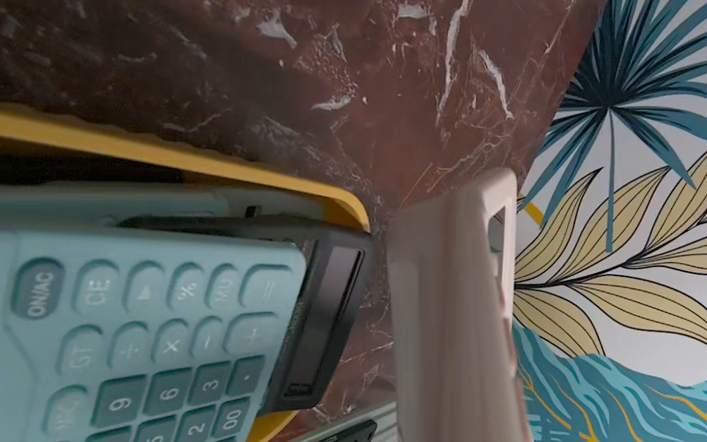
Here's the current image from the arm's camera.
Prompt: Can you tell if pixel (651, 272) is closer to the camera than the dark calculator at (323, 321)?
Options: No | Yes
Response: No

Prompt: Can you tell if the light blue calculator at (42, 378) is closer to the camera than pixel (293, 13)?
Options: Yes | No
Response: Yes

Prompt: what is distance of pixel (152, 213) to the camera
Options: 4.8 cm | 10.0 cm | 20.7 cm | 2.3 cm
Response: 20.7 cm

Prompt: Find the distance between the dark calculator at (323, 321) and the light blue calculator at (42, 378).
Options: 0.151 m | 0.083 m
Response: 0.151 m

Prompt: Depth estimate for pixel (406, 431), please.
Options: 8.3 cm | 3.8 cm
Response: 8.3 cm

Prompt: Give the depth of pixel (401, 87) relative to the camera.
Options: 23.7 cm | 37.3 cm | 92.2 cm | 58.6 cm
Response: 37.3 cm

